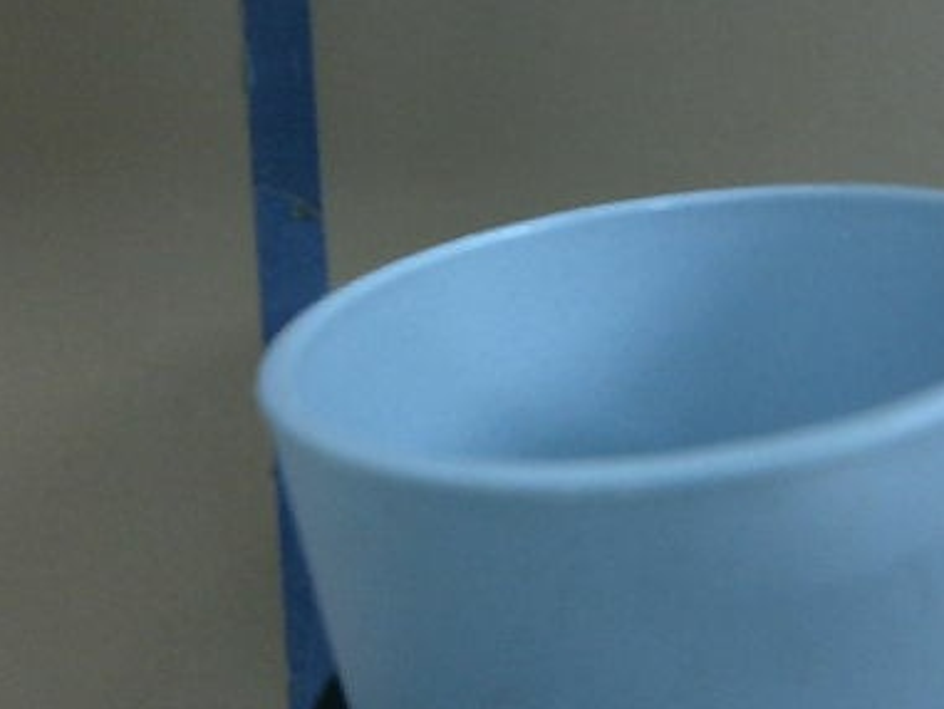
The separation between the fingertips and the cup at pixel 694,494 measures 2.9 inches.
